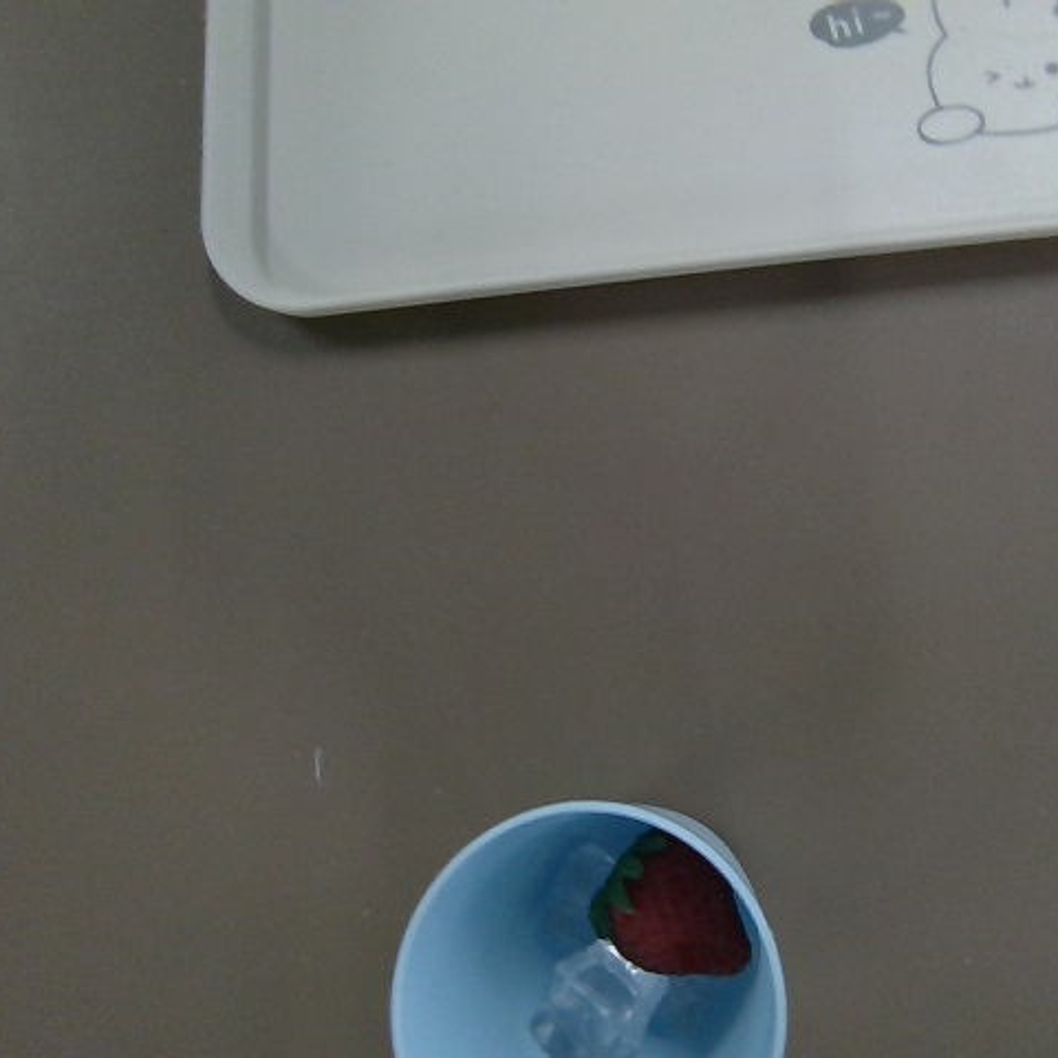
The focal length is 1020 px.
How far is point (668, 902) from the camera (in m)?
0.23
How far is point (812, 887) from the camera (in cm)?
27.2
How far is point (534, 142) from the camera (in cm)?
31.6
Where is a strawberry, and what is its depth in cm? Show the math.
Pixel: (666, 909)
Edges: (615, 867), (742, 969)
Size in the image = √((742 − 615)² + (969 − 867)²) = 163 px
True size ≈ 3.8 cm
Depth = focal length × true size / size in the image = 1020 × 3.8 / 163 = 23.8 cm
